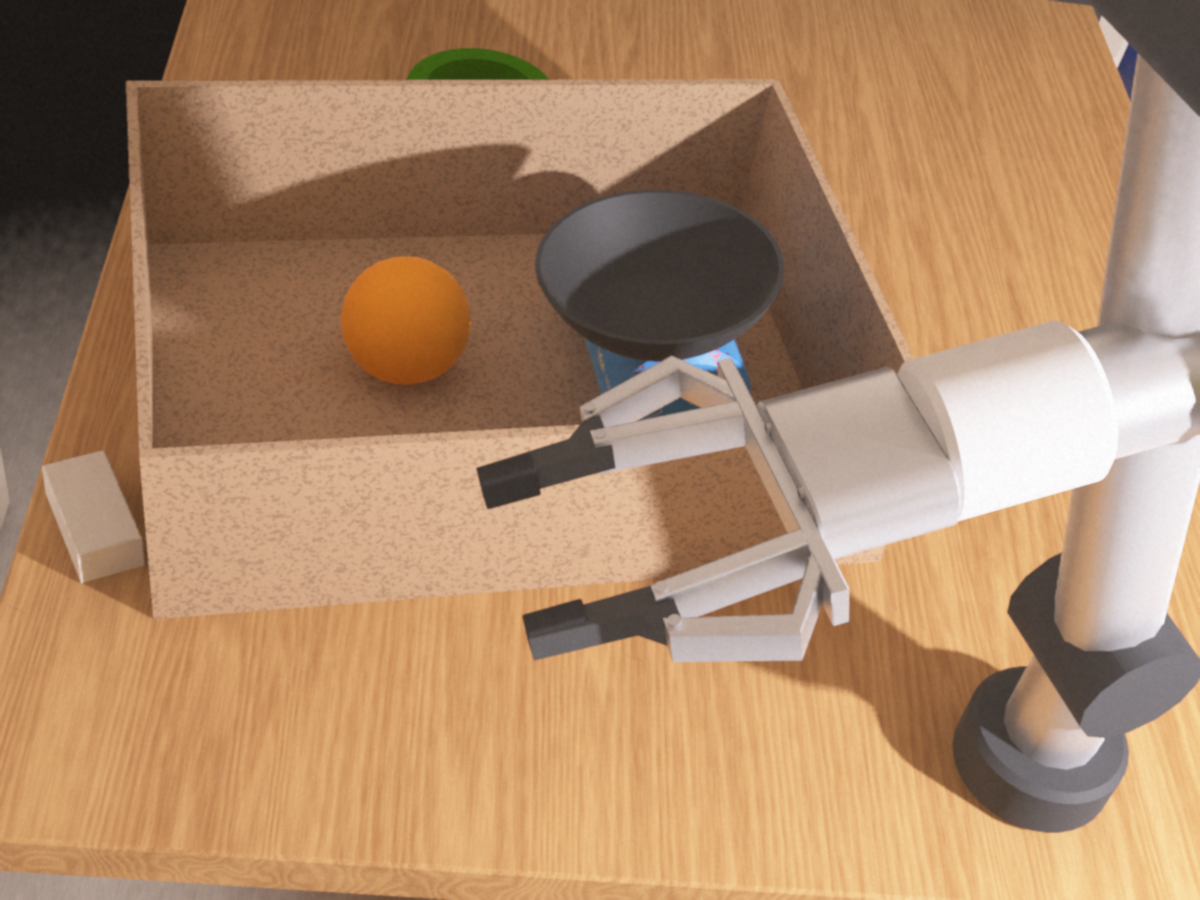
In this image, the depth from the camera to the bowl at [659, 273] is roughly 953 millimetres.
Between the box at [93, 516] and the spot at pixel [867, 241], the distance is 564 millimetres.
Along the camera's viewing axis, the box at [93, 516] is 859 millimetres out.
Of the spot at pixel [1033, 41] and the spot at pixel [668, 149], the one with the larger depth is the spot at pixel [1033, 41].
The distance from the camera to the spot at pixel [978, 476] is 568 millimetres.
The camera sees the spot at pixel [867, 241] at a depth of 1151 millimetres.
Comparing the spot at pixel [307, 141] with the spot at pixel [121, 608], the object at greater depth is the spot at pixel [307, 141].
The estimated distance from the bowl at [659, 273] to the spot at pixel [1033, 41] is 578 millimetres.
